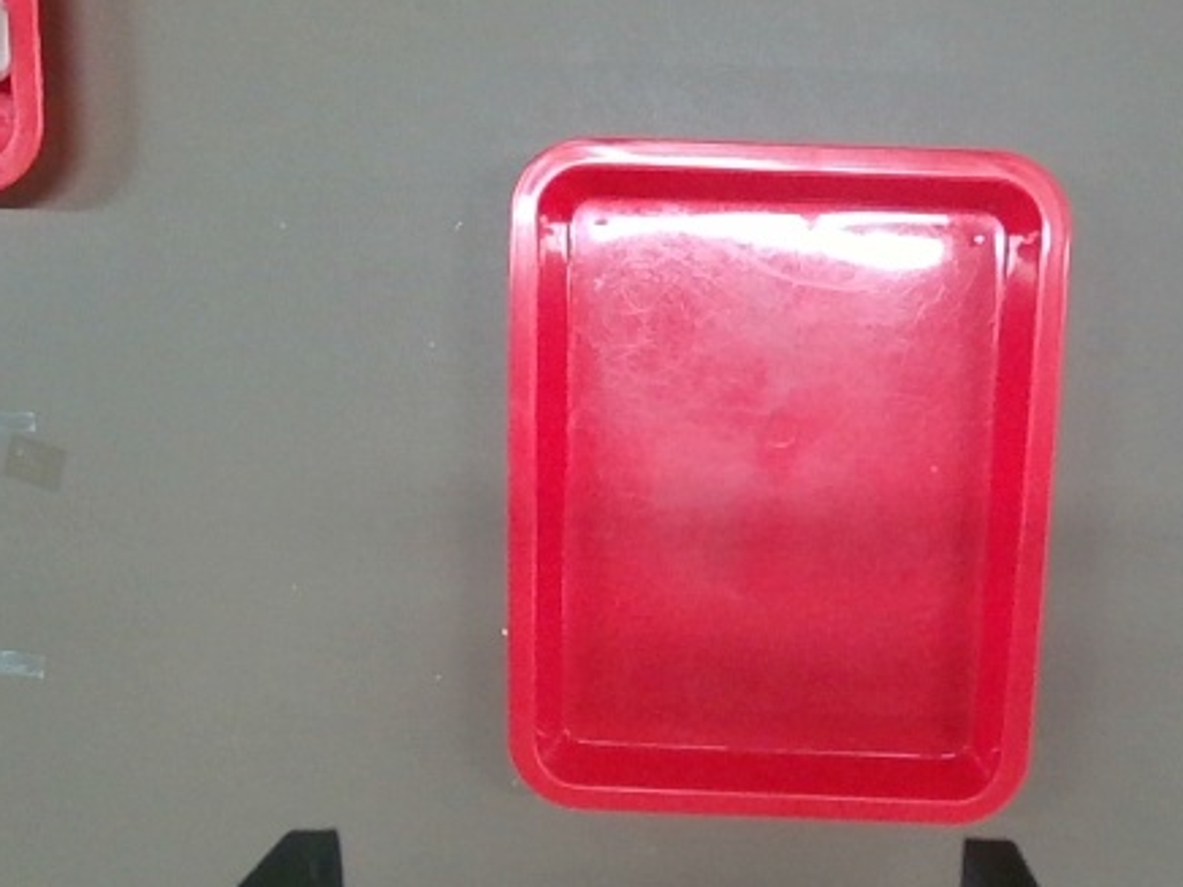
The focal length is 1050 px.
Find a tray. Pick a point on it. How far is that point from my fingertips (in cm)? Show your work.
Where the fingertips would meet: pixel (662, 861), depth ≈ 16.4 cm
Tray: pixel (788, 353), depth ≈ 53.0 cm
Ahead = object depth − fingertip depth = 53.0 − 16.4 = 36.6 cm
Right of the fingertips ≈ 3.9 cm
Down from the fingertips ≈ -12.3 cm
Distance = √(ahead² + right² + down²) = √(36.6² + 3.9² + (-12.3)²) = 38.8 cm
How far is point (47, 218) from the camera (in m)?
0.529
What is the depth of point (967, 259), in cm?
52.2
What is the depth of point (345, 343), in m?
0.536
